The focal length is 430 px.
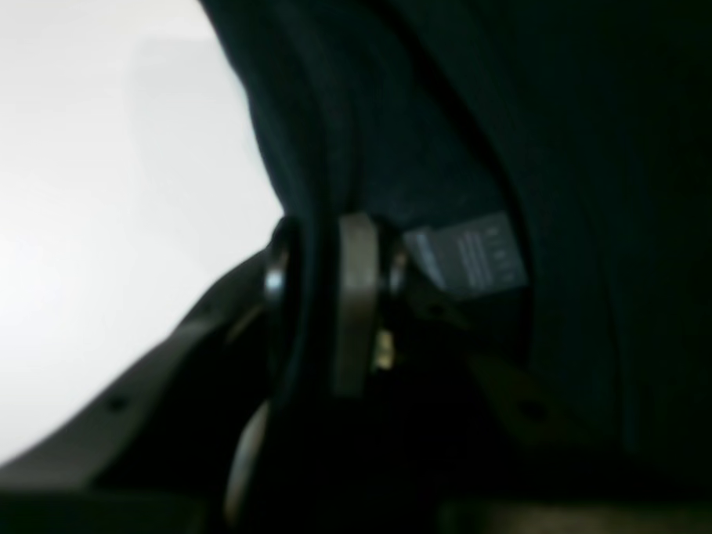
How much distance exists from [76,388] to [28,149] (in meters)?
0.053

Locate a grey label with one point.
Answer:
(469, 254)

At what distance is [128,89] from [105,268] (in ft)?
0.138

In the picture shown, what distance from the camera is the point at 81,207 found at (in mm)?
90

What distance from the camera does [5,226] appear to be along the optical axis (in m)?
0.084

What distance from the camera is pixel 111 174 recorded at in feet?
0.305

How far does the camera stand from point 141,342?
0.310 feet

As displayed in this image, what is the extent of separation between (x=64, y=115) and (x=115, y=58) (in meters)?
0.018

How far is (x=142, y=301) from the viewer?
0.095 meters

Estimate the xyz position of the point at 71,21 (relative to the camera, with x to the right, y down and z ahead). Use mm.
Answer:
(-65, -56, 92)

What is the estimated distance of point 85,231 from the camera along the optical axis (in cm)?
9.0

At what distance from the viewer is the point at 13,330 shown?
0.278 feet

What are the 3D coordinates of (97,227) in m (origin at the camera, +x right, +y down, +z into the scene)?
(-0.058, -0.009, 0.092)

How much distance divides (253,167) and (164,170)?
0.84 inches

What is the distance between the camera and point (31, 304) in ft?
0.283
